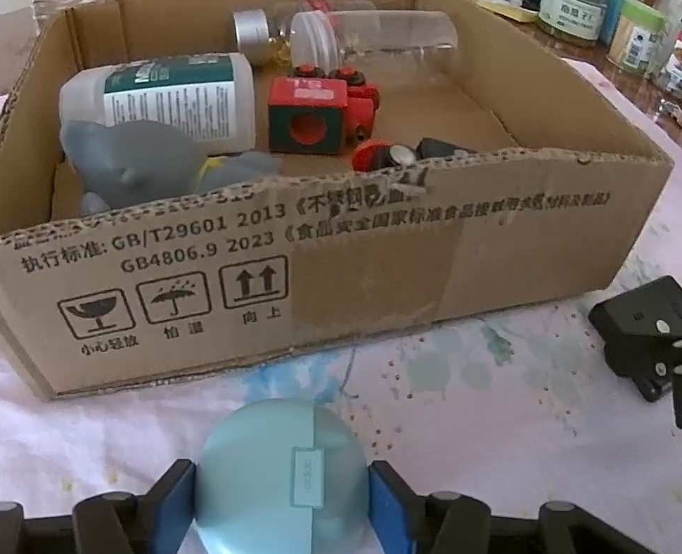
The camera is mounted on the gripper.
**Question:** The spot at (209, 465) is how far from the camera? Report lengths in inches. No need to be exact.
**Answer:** 5 in

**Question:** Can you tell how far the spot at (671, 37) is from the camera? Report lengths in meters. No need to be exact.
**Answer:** 0.41 m

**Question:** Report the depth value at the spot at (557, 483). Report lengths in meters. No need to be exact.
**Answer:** 0.16 m

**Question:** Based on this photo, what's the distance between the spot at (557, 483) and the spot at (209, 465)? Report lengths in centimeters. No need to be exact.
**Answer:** 12 cm

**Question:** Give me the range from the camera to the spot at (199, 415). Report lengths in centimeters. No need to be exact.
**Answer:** 17 cm

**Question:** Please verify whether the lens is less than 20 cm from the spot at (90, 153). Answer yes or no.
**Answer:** yes

